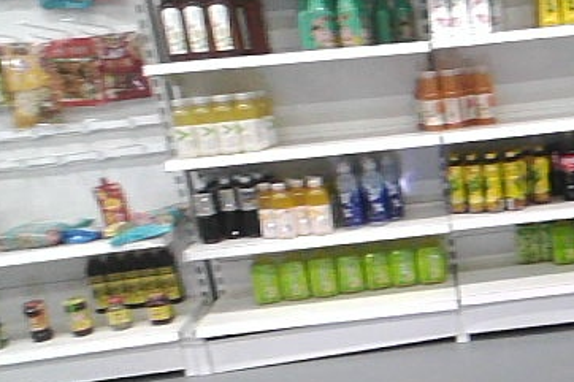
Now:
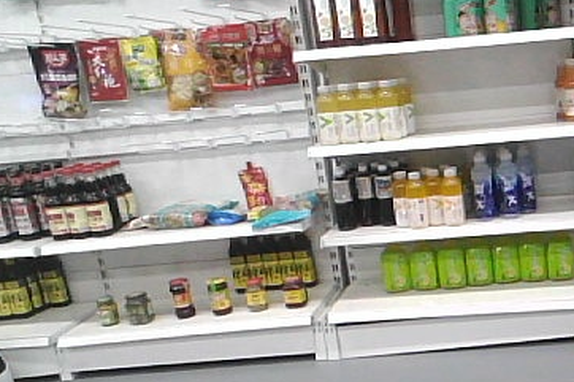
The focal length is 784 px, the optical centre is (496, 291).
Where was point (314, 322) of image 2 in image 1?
[182, 338]
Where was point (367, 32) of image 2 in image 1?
[221, 46]
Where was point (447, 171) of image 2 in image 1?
[312, 182]
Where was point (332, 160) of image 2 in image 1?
[192, 174]
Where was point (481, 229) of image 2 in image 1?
[350, 237]
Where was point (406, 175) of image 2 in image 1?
[270, 186]
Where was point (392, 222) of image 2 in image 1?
[258, 234]
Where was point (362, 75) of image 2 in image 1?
[218, 88]
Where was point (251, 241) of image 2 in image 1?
[110, 259]
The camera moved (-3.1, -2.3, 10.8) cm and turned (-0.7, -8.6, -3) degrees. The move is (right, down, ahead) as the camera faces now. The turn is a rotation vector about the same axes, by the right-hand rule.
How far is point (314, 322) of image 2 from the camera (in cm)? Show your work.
Match in image 1: (182, 338)
Lens distortion: small
With the camera's turn undone = (182, 338) rotated by (0.7, 8.6, 3) degrees = (310, 314)
Parallax in y = 314 - 322 = -8 px, too small to triangulate
Depth ≈ 262.2 cm
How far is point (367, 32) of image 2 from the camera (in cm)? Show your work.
Match in image 1: (221, 46)
Lens distortion: small
With the camera's turn undone = (221, 46) rotated by (0.7, 8.6, 3) degrees = (359, 35)
Parallax in x = 359 - 367 = -8 px, too small to triangulate
Depth ≈ 241.3 cm
